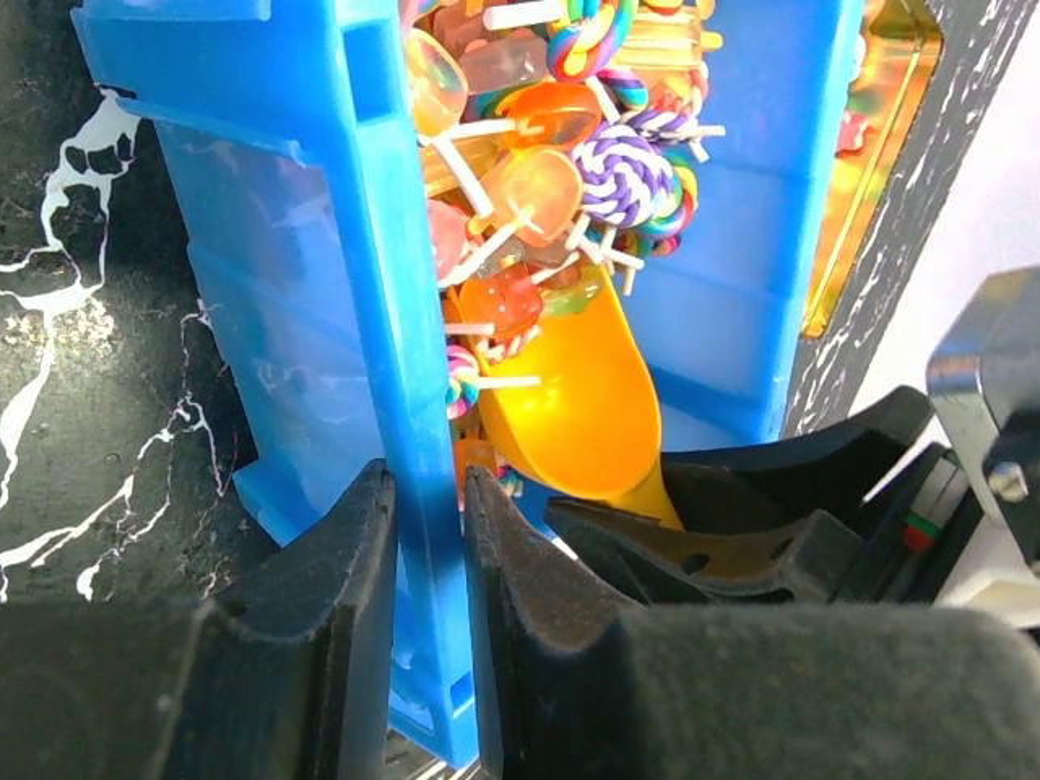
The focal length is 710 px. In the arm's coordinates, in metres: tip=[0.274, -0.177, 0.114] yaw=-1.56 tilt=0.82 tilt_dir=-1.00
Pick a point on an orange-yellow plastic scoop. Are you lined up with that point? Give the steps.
Orange-yellow plastic scoop: at (576, 429)
Spot straight below the gripper: (318, 409)
Error right in the image: about 0.099 m
Error up in the image: about -0.040 m
Image right, in the arm's axes = (cos(yaw), sin(yaw)) = (cos(-1.56), sin(-1.56)) = (0.011, -1.000)
Image up, in the arm's axes = (-sin(yaw), cos(yaw)) = (1.000, 0.011)
Move = error right * image right + error up * image up = 0.099 * (0.011, -1.000) + (-0.040) * (1.000, 0.011) = (-0.039, -0.099) m
Target = tip + move = (0.274, -0.177) + (-0.039, -0.099) = (0.235, -0.276) m
Length of the move = sqrt((-0.039)^2 + (-0.099)^2) = 0.106 m
Lined up (within 0.02 m)? 0.106 >= 0.02, so no
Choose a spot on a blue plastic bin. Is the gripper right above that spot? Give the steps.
Blue plastic bin: at (264, 80)
Spot straight below the gripper: (318, 409)
Error right in the image: about -0.023 m
Error up in the image: about 0.078 m
Image right, in the arm's axes = (cos(yaw), sin(yaw)) = (cos(-1.56), sin(-1.56)) = (0.011, -1.000)
Image up, in the arm's axes = (-sin(yaw), cos(yaw)) = (1.000, 0.011)
Move = error right * image right + error up * image up = -0.023 * (0.011, -1.000) + 0.078 * (1.000, 0.011) = (0.078, 0.024) m
Target = tip + move = (0.274, -0.177) + (0.078, 0.024) = (0.352, -0.153) m
Length of the move = sqrt(0.078^2 + 0.024^2) = 0.082 m
Lined up (within 0.02 m)? 0.082 >= 0.02, so no
